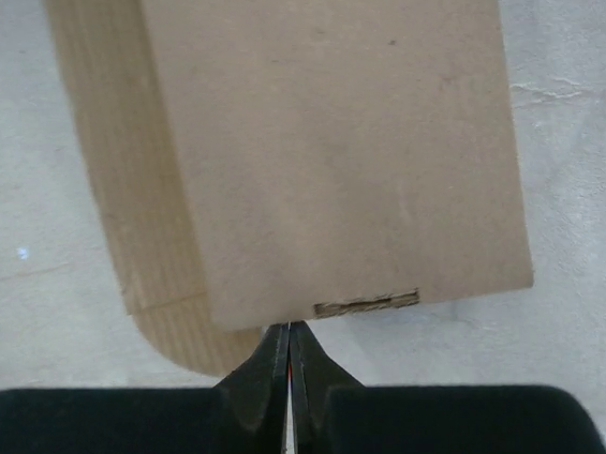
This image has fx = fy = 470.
Point (366, 192) lies at roughly 12.8 centimetres from the camera.
Point (47, 41) appears at a camera distance of 18.2 centimetres.
Straight-line distance, point (428, 380) to point (47, 41): 20.4 centimetres.
Measured from the camera, point (407, 130) is 12.4 centimetres away.
Along the depth axis, point (565, 367) lies beyond point (342, 225) by 5.3 centimetres.
The distance from the camera to point (567, 139) is 16.8 centimetres.
